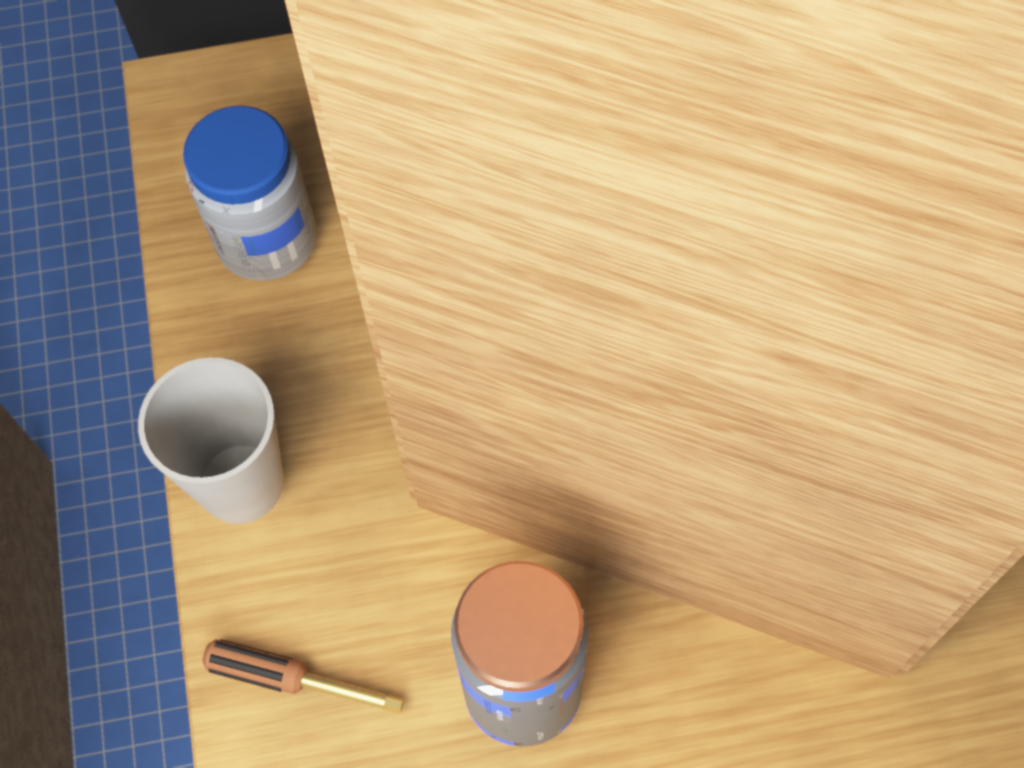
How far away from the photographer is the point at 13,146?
180.1 centimetres

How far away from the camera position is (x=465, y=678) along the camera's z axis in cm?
72.7

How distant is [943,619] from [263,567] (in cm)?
38.6

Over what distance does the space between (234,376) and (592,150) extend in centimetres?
40.8

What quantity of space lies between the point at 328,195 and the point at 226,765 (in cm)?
36.7

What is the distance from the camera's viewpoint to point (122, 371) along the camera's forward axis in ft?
5.509

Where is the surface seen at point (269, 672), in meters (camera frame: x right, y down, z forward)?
(-0.135, 0.161, 0.832)

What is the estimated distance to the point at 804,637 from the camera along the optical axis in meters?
0.833

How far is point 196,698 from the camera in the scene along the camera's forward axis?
2.776ft

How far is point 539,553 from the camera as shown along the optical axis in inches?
34.49

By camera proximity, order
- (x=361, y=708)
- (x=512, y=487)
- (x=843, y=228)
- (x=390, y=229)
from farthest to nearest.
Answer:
(x=361, y=708) > (x=512, y=487) > (x=390, y=229) > (x=843, y=228)

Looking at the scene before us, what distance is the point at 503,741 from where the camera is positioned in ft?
2.695

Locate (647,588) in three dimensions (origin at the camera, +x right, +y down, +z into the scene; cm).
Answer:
(7.8, 11.8, 86.2)

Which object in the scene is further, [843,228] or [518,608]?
[518,608]

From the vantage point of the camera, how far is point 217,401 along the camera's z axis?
2.803ft

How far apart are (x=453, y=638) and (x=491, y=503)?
0.120 m

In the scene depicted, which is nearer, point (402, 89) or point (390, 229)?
point (402, 89)

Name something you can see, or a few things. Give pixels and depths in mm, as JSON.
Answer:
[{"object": "jar", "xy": [250, 192], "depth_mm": 855}]
